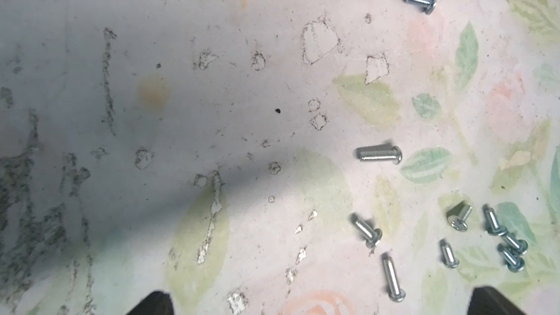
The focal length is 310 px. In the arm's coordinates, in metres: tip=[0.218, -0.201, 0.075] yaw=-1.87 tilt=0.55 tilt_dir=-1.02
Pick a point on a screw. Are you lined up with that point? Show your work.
Screw: at (395, 292)
Where the gripper would land: (274, 213)
Gap right in the picture ≈ 0.071 m
Gap up in the picture ≈ -0.053 m
Picture right, in the arm's axes = (cos(yaw), sin(yaw)) = (cos(-1.87), sin(-1.87)) = (-0.295, -0.956)
Picture up, in the arm's axes = (-sin(yaw), cos(yaw)) = (0.956, -0.295)
Move = gap right × picture right + gap up × picture up = 0.071 × (-0.295, -0.956) + (-0.053) × (0.956, -0.295) = (-0.072, -0.052) m
New position = tip + move = (0.218, -0.201) + (-0.072, -0.052) = (0.146, -0.253) m
Length of the move = √((-0.072)² + (-0.052)²) = 0.089 m
Lined up (within 0.02 m)? 0.089 ≥ 0.02, so no
